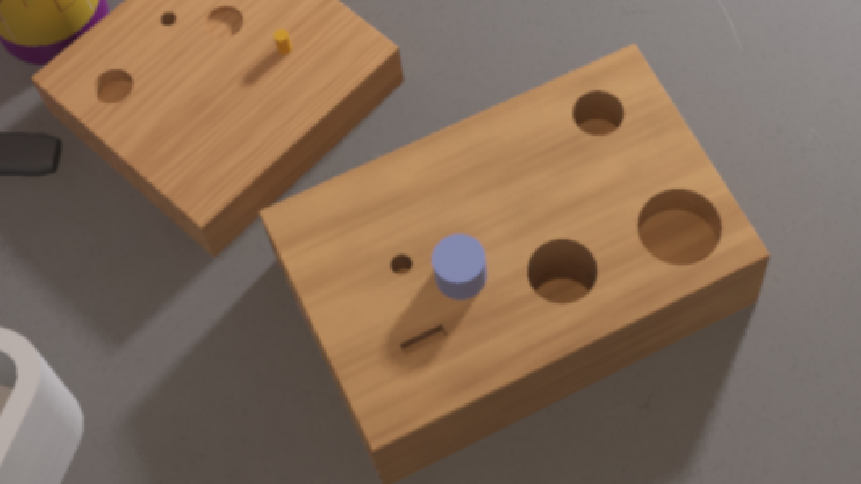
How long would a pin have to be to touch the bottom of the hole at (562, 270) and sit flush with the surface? 3.5 cm
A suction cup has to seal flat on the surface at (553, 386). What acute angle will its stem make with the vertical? 90 degrees
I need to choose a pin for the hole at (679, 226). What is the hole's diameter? 3.0 cm
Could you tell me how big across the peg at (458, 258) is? 1.8 cm
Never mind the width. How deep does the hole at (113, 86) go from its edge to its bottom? 0.8 cm
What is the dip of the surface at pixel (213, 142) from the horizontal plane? 0 degrees
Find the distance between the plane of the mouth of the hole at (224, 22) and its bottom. 0.4 cm
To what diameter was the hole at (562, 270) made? 2.5 cm
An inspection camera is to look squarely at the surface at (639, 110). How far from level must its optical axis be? 90 degrees
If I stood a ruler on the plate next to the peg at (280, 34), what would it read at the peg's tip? 1.0 cm
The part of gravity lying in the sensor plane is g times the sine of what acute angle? 25 degrees
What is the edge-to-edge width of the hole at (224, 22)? 1.5 cm
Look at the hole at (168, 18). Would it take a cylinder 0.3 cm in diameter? Yes
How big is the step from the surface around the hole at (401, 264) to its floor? 1.3 cm
